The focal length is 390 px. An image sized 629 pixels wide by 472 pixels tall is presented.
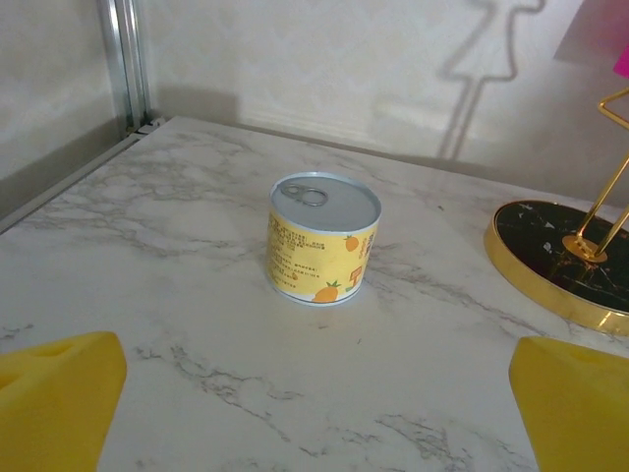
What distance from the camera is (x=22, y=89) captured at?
0.353 meters

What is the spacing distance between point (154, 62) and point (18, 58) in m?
0.162

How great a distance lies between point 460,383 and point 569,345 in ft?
0.524

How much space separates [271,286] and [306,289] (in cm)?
2.9

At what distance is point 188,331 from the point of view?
0.762 ft

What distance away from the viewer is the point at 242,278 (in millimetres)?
274

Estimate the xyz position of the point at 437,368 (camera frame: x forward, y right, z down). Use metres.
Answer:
(0.235, 0.076, 0.082)

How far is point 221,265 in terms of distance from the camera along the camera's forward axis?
0.283 meters

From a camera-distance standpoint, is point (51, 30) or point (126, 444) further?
point (51, 30)

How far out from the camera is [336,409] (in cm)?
20.5

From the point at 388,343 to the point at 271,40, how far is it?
36.2cm

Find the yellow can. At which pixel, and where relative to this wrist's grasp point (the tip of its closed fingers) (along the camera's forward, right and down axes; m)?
(323, 239), offset (0.136, 0.005, -0.027)

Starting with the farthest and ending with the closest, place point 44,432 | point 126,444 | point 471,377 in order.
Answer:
point 471,377 > point 126,444 > point 44,432

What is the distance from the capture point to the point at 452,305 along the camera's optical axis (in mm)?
281

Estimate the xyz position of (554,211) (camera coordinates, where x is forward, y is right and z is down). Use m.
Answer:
(0.371, 0.235, -0.022)

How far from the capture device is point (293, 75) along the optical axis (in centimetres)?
45.4

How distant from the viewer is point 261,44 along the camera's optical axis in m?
0.442

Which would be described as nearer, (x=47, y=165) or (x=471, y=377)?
(x=471, y=377)
